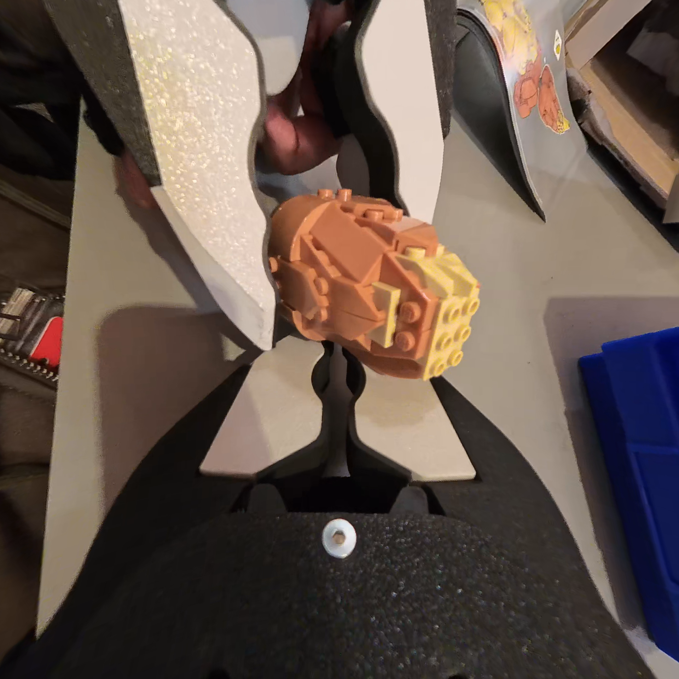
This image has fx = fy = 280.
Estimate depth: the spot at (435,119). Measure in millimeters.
97 millimeters or so.
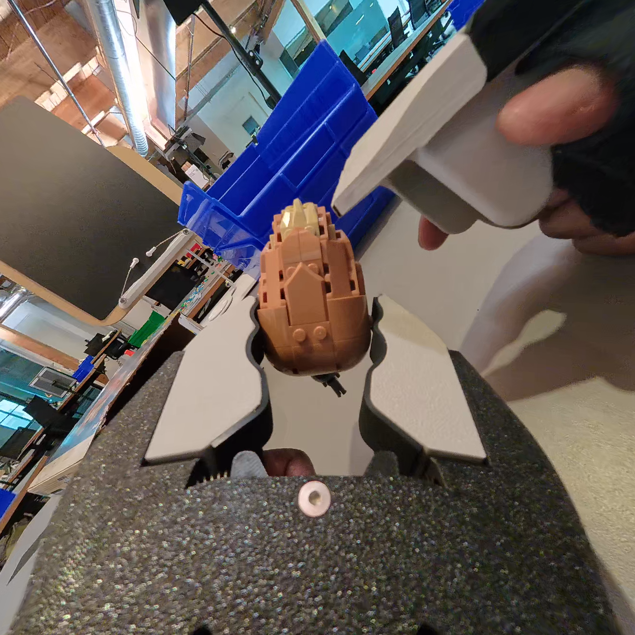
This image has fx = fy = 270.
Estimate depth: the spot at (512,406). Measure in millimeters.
128 millimeters or so.
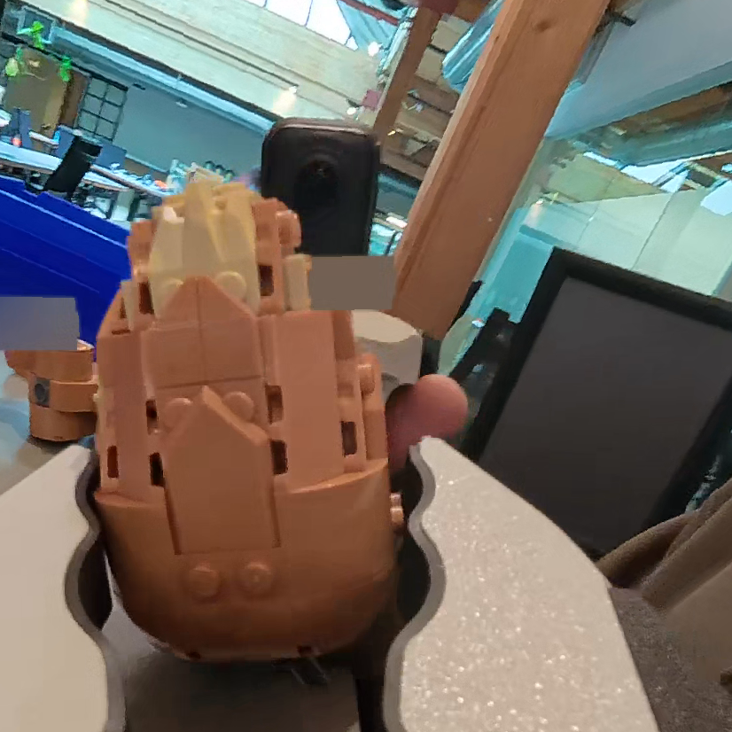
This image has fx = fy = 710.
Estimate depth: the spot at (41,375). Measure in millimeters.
387 millimeters or so.
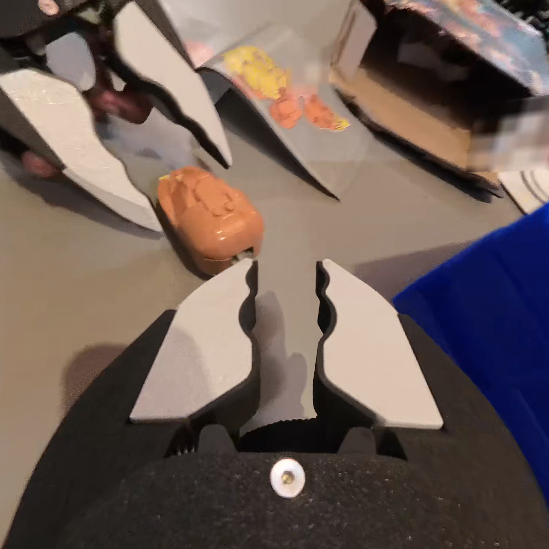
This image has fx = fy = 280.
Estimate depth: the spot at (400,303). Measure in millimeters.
188 millimeters or so.
